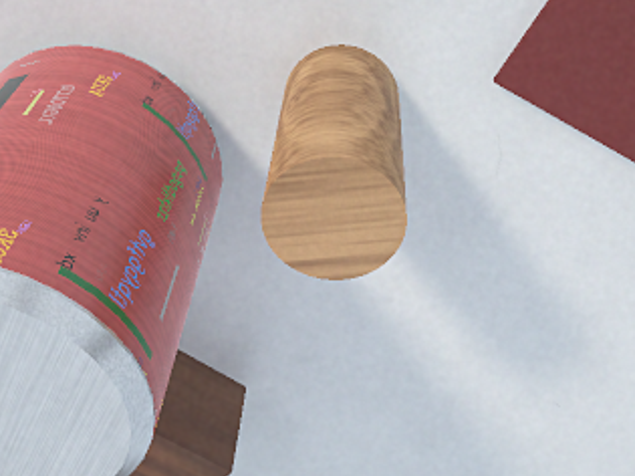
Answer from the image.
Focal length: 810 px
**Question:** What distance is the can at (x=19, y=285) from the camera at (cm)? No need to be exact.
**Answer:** 15 cm

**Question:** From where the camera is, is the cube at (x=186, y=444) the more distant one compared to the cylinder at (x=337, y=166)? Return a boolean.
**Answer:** true

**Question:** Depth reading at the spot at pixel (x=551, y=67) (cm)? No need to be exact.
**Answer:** 23 cm

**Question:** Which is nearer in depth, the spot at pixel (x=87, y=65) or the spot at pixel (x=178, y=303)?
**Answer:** the spot at pixel (x=178, y=303)

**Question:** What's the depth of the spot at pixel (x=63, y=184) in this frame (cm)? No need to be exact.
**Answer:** 18 cm

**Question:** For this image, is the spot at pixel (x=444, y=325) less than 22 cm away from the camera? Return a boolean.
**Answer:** false

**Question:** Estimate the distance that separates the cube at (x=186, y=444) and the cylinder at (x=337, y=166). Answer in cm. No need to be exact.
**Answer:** 14 cm

